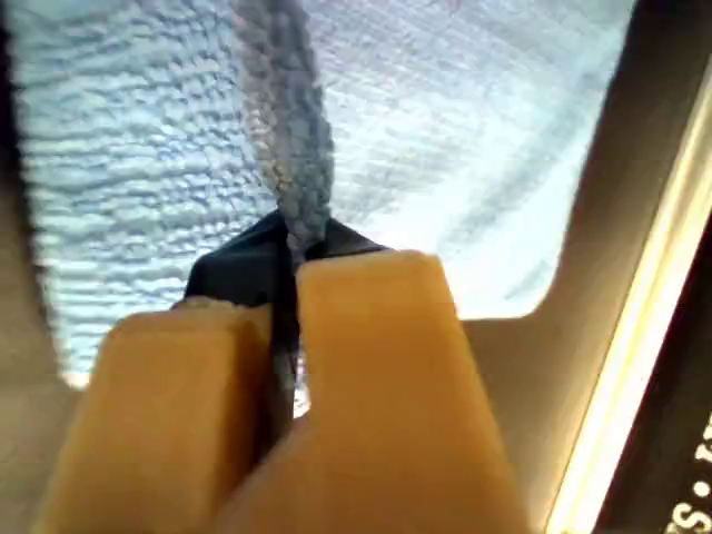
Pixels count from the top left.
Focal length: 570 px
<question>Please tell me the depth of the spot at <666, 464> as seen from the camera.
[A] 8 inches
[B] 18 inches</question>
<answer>[B] 18 inches</answer>
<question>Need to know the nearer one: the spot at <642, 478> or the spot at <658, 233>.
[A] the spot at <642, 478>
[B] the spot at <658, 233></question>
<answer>[B] the spot at <658, 233></answer>
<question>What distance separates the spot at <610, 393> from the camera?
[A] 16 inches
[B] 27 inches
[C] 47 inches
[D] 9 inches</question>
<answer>[A] 16 inches</answer>
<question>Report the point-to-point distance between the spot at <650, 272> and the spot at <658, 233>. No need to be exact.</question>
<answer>1 inch</answer>
